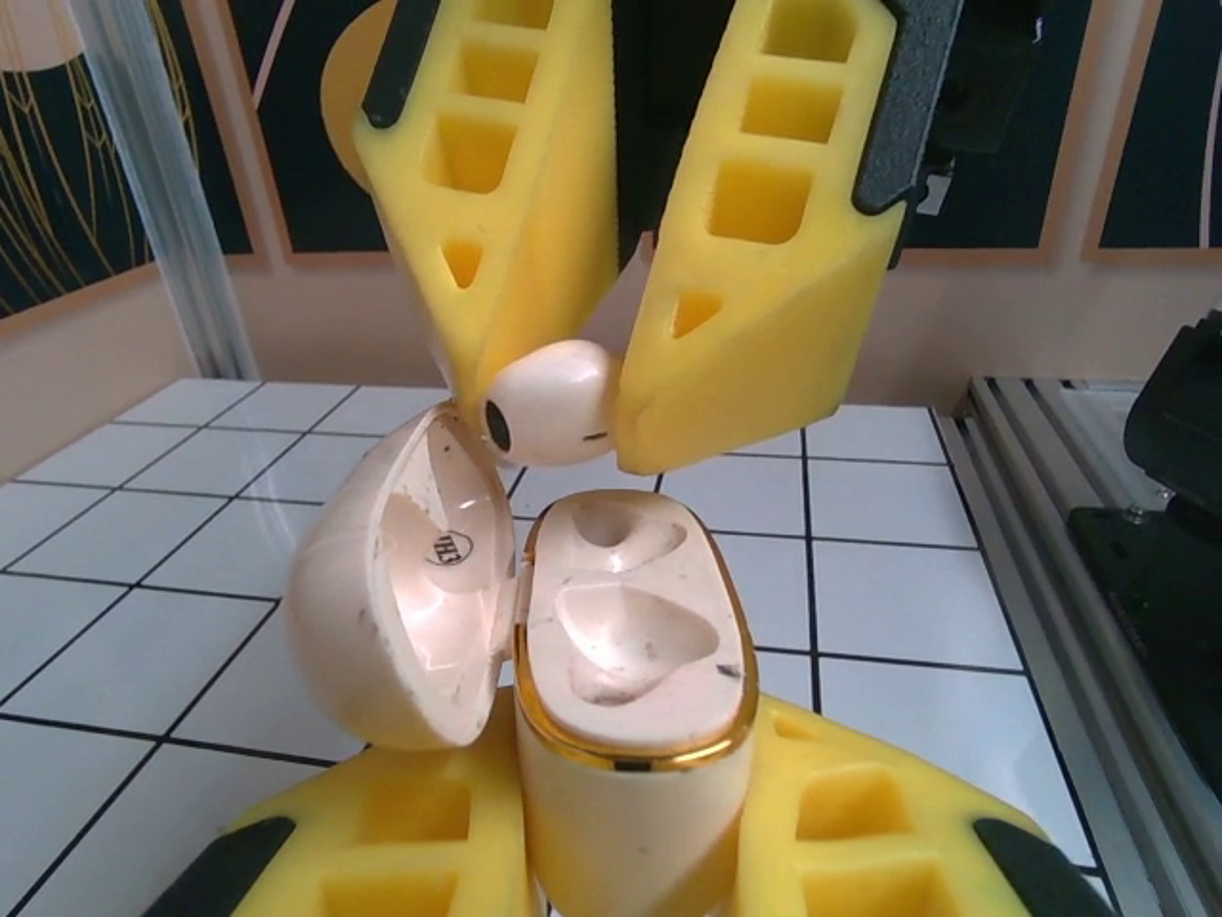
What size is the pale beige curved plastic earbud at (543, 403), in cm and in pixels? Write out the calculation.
Real size ≈ 1.4 cm
Endpoints: (485, 403), (611, 403)
Size in the image = 611 - 485 = 126 px
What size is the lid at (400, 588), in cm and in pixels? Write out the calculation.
Real size ≈ 3.1 cm
Endpoints: (400, 428), (400, 747)
Size in the image = 747 - 428 = 319 px
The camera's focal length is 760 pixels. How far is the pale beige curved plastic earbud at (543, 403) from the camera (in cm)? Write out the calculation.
Distance = focal length * real size / size in the image = 760 * 1.4 / 126 = 8.4 cm
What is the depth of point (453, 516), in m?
0.078
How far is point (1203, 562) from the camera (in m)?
0.343
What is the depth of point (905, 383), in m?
0.667
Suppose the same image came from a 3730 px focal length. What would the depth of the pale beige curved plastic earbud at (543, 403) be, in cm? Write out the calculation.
Distance = focal length * real size / size in the image = 3730 * 1.4 / 126 = 41.4 cm
